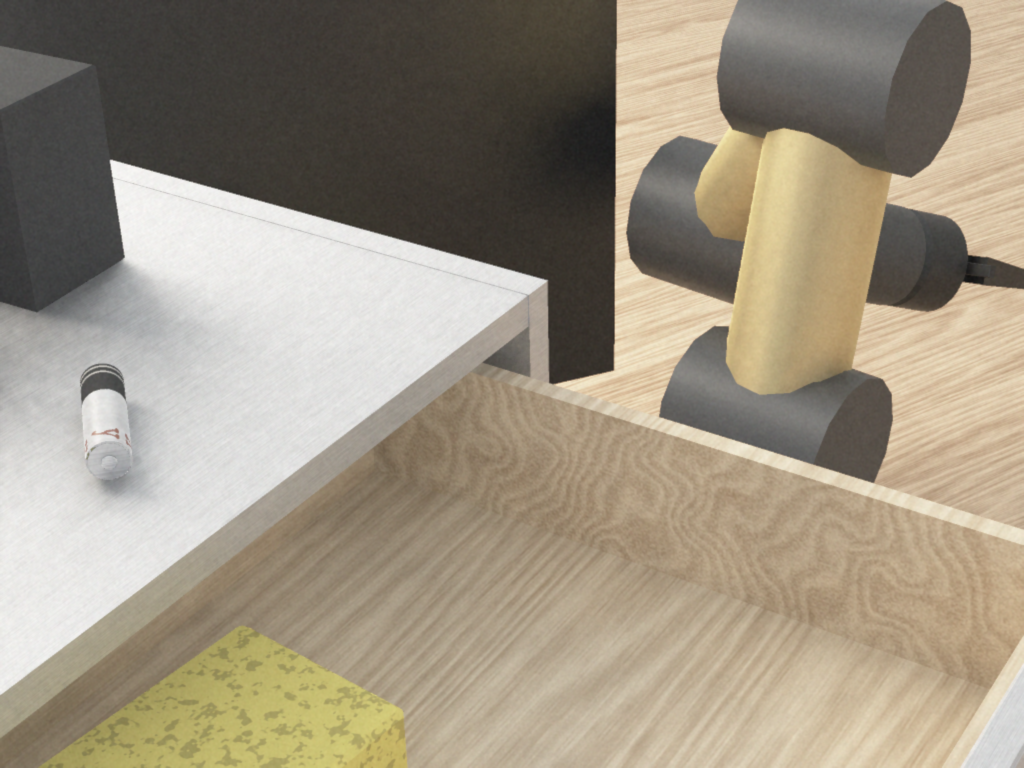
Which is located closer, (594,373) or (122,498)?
(122,498)

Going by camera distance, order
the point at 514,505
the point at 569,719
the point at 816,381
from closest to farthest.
the point at 569,719 → the point at 514,505 → the point at 816,381

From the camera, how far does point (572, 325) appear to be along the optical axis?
132.0cm

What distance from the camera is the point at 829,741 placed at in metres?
0.570

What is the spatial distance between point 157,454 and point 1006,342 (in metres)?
1.144

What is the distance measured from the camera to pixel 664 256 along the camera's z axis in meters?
1.181

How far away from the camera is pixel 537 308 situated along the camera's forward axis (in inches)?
25.79

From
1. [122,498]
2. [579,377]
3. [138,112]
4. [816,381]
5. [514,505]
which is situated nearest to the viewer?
[122,498]

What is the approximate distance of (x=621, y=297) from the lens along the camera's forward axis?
165.2 centimetres

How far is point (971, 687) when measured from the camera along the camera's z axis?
0.591 m

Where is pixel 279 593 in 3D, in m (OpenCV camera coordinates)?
(-0.085, 0.077, 0.644)

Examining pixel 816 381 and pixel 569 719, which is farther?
pixel 816 381

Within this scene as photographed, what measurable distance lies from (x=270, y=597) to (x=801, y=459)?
46.6cm

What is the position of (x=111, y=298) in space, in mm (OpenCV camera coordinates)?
(-148, -32, 653)

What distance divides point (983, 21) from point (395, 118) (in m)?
1.319

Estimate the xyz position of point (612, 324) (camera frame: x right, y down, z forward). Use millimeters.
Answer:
(76, -45, 1334)

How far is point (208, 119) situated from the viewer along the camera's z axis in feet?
3.723

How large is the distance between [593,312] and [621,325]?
287 millimetres

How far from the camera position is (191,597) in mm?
631

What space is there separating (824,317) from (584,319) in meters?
0.318

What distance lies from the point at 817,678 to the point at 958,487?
2.663 feet

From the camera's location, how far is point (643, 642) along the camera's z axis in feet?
2.019

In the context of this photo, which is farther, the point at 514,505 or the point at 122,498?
the point at 514,505
